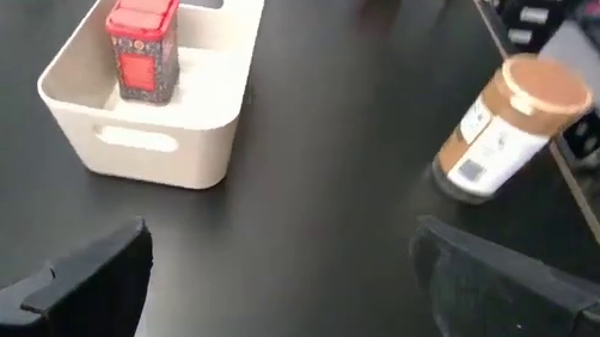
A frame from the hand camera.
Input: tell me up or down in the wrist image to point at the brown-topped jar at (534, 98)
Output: Up
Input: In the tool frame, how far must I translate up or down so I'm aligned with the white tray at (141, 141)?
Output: 0.8 inches down
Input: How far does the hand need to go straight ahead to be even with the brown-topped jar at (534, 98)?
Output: About 6.3 inches
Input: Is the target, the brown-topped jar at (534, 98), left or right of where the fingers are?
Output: Right
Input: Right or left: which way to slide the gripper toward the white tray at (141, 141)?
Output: Left
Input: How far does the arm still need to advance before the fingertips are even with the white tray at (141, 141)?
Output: About 6.8 inches
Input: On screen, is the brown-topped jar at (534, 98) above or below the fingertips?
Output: Above
